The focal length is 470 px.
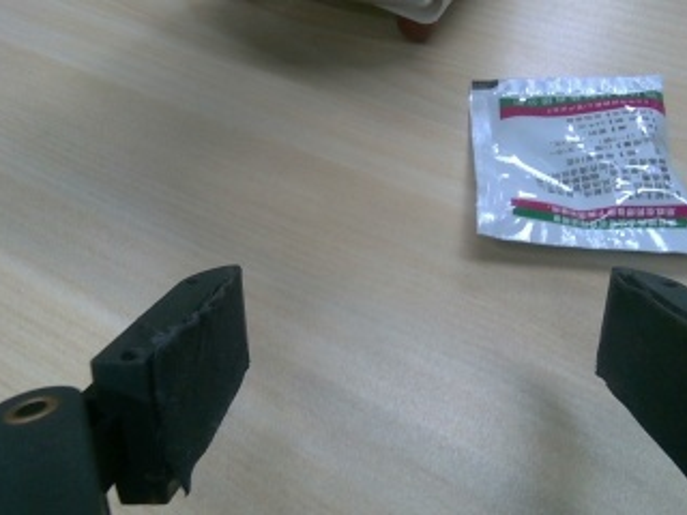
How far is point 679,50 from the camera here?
0.187m

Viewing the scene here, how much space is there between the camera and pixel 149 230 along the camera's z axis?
149mm

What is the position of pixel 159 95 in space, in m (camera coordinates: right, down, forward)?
(-0.071, -0.063, 0.187)

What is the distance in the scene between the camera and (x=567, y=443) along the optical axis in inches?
4.15

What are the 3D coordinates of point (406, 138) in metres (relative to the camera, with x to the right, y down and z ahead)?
(0.023, -0.043, 0.166)

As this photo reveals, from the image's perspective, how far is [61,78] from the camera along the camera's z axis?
0.197 metres

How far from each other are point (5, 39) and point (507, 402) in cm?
25.2

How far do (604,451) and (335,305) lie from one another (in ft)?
0.246

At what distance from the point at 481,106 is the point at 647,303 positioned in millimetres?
115

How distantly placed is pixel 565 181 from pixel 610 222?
20mm

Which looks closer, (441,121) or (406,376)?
(406,376)

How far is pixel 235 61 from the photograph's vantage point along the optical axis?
0.197m

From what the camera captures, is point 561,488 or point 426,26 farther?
point 426,26

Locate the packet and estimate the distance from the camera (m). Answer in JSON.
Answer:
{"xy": [587, 162], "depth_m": 0.144}

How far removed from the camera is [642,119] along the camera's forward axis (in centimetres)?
14.8

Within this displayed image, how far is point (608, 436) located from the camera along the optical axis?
105 mm

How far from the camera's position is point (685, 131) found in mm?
160
